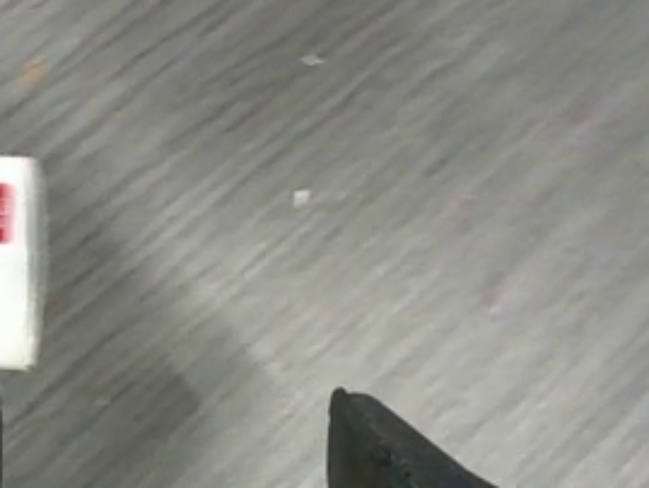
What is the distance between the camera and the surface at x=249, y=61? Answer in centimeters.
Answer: 17.6
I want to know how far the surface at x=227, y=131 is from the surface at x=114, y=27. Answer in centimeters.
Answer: 2.5
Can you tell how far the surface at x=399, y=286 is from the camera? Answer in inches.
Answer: 7.5
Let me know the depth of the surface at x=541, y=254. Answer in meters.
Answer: 0.204
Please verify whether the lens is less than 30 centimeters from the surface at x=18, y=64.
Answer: Yes.
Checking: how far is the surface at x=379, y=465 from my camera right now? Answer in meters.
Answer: 0.115
